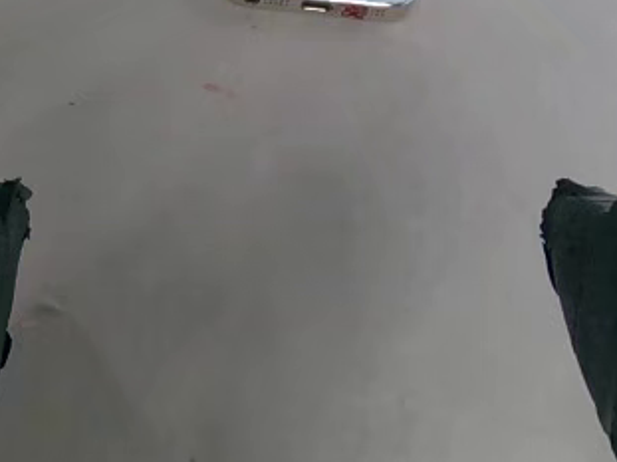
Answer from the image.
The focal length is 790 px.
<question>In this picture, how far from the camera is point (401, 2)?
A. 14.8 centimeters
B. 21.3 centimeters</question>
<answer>B</answer>
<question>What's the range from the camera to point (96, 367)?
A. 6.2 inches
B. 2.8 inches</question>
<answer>A</answer>
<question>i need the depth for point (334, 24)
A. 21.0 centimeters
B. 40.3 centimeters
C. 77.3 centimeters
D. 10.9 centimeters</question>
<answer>A</answer>
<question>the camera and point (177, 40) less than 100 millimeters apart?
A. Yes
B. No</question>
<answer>B</answer>
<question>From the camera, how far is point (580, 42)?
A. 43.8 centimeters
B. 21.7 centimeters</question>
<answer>B</answer>
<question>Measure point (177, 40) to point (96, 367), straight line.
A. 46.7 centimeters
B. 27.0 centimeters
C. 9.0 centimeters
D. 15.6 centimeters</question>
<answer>C</answer>
